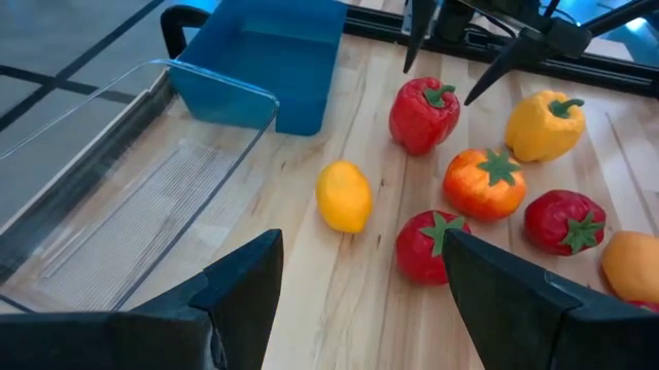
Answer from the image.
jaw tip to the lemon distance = 8 inches
